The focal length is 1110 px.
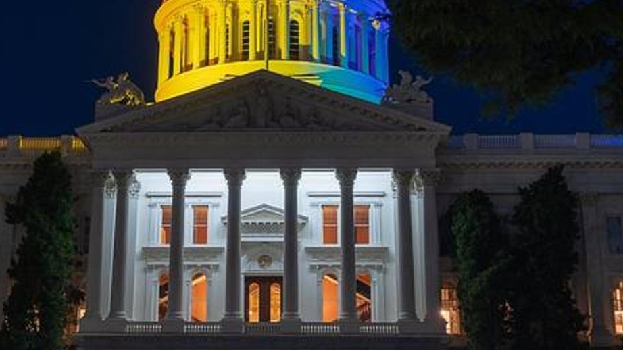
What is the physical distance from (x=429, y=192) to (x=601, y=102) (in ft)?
129

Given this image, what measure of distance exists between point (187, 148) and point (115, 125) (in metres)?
4.11

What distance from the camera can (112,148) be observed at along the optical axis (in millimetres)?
60194

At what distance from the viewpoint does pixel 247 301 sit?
207 feet

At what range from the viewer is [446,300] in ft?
216

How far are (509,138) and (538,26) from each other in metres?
50.3

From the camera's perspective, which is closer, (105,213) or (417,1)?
(417,1)

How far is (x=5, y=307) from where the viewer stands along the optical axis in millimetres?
59651

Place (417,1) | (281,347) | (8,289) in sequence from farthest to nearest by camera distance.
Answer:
(8,289), (281,347), (417,1)

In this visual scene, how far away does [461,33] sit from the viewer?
19.3 metres

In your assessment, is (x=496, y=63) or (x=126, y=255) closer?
(x=496, y=63)

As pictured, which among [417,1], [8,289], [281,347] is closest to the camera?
[417,1]

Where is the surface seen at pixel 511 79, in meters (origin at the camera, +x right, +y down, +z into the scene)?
(3.71, -1.79, 20.87)

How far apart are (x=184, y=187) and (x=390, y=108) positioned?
12.0m

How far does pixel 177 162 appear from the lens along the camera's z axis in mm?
60047

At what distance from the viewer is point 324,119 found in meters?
60.4

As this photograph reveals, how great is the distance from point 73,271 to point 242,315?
11980 mm

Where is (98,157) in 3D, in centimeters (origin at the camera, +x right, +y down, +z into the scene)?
(-1166, -97, 6033)

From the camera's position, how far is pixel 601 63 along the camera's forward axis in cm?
2106

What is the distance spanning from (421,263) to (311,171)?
25.3 ft

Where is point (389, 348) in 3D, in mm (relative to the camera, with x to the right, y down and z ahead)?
(3873, 8675, 56370)

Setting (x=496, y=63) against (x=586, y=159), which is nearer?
(x=496, y=63)

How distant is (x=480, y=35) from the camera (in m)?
19.3
